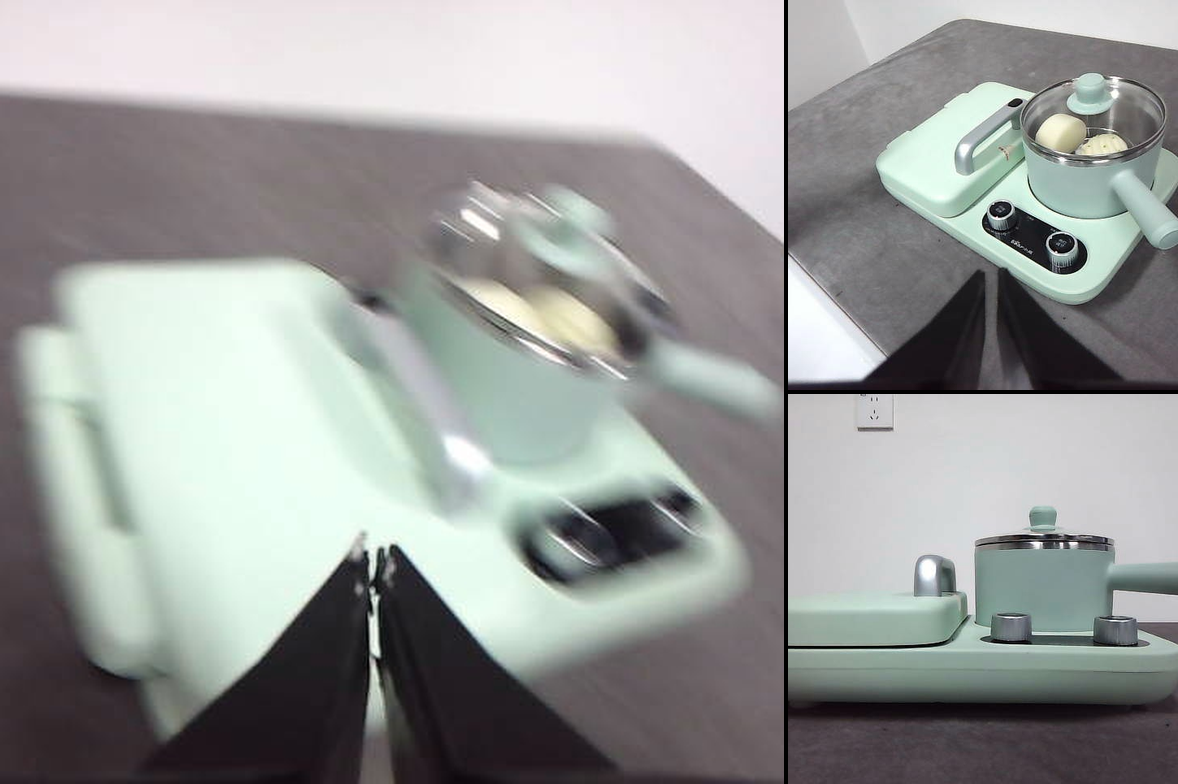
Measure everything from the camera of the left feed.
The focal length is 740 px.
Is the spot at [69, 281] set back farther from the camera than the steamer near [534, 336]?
yep
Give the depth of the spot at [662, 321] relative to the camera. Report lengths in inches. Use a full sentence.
From the lens, the spot at [662, 321] is about 16.8 in away.
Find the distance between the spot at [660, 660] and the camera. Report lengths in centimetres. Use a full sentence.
The distance from the camera to the spot at [660, 660] is 44.2 cm.
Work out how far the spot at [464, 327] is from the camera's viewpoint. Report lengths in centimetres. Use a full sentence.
Looking through the camera, the spot at [464, 327] is about 39.8 cm away.
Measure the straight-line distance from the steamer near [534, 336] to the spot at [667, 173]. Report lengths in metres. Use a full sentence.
The distance separating the steamer near [534, 336] and the spot at [667, 173] is roughly 0.774 m.
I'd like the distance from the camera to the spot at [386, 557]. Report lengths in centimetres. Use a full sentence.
Seen from the camera, the spot at [386, 557] lies at a depth of 11.7 cm.
